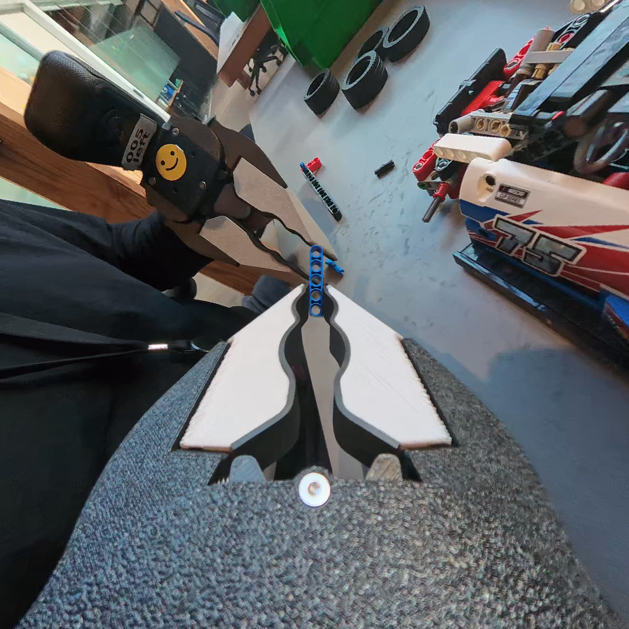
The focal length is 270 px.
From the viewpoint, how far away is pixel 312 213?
278 mm

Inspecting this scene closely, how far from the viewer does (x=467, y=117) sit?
0.442 feet

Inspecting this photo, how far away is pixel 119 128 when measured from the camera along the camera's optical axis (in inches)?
6.30

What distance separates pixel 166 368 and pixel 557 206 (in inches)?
11.07

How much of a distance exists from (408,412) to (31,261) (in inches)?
13.12

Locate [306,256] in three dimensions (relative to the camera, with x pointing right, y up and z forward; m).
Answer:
(-0.008, 0.055, 0.260)

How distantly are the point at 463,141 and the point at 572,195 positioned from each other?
6.0 centimetres

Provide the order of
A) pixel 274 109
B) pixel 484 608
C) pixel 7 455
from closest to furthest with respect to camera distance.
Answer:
1. pixel 484 608
2. pixel 7 455
3. pixel 274 109

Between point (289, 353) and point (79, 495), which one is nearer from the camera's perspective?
point (289, 353)

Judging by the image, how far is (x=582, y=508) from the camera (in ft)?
0.302

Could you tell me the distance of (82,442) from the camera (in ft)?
0.630

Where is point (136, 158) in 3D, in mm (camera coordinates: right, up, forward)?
(-127, 111, 195)

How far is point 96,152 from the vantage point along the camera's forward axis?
154 mm

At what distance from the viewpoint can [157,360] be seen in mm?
250

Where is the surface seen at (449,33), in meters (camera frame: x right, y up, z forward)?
(0.115, 0.240, 0.232)

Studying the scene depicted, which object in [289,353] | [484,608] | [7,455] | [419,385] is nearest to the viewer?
[484,608]

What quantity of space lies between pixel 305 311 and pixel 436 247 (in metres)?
0.098

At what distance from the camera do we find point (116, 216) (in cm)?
79.1

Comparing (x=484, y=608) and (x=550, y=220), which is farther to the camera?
(x=550, y=220)

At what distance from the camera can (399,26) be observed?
27.1cm

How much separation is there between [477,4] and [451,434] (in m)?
0.336

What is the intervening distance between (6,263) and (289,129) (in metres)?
0.367

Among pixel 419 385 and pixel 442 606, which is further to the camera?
pixel 419 385
